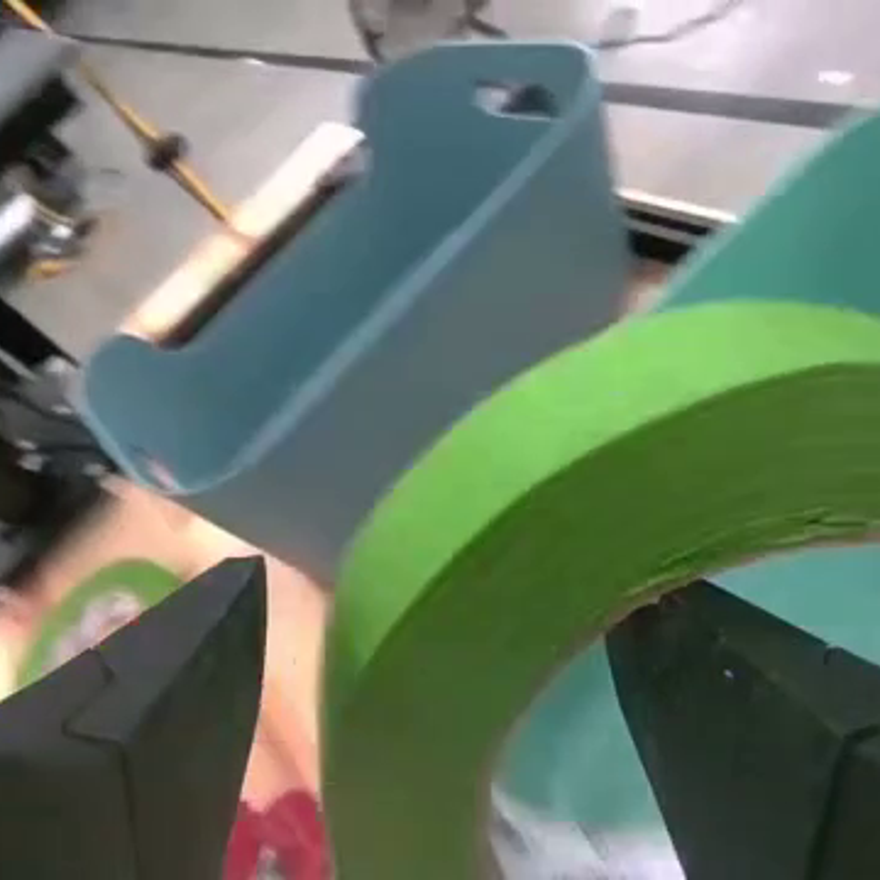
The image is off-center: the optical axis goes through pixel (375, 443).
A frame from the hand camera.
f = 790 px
What would the coordinates of the green tape roll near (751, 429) be in the camera's reference frame (x right, y up, z backward), in mm?
(39, 2, -81)
